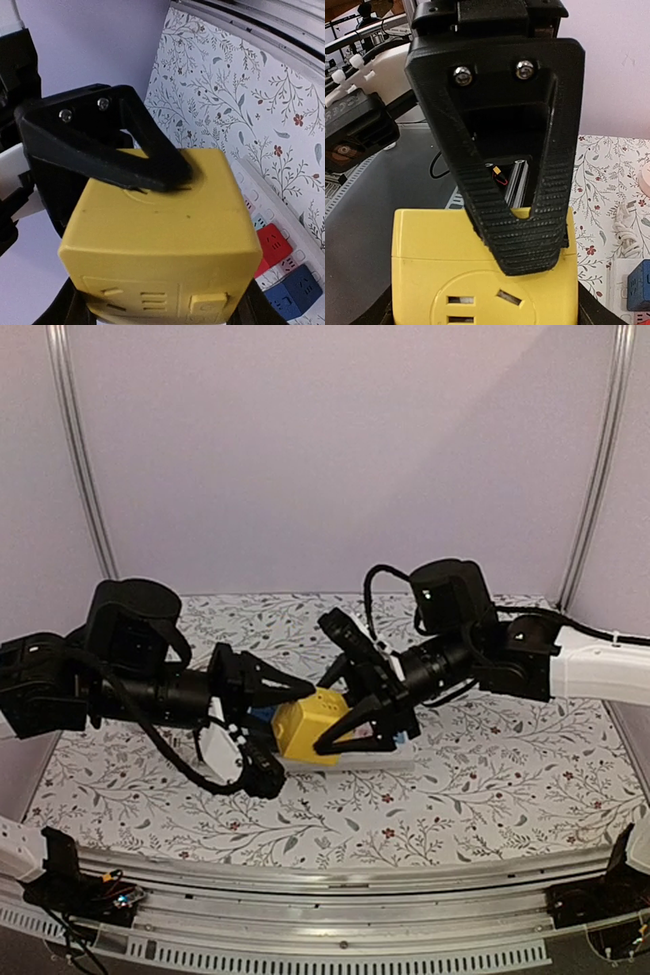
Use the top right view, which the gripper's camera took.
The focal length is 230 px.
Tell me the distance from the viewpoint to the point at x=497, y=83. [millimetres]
Approximately 71 millimetres
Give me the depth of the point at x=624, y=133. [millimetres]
Approximately 613 millimetres
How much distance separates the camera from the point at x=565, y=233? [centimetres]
Approximately 7 centimetres
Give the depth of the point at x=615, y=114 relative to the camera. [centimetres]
Approximately 59 centimetres
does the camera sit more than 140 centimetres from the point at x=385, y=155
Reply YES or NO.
NO
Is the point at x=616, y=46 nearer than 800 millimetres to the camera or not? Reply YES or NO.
YES
